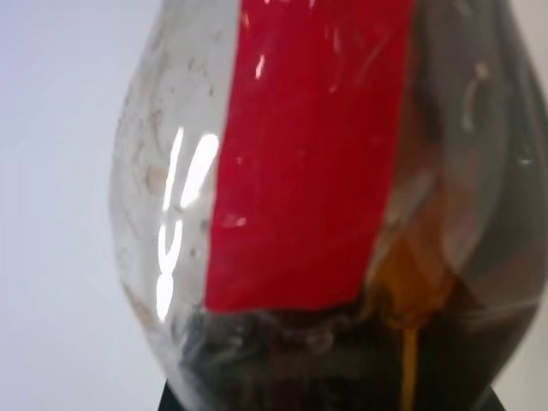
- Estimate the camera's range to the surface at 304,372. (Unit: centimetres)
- 6.5 centimetres
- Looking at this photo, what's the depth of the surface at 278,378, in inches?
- 2.5 inches
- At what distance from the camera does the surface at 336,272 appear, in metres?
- 0.123 metres
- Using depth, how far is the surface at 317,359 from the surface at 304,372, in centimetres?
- 0.4 centimetres
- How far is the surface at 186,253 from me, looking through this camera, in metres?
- 0.163 metres
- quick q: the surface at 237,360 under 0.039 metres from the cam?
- No
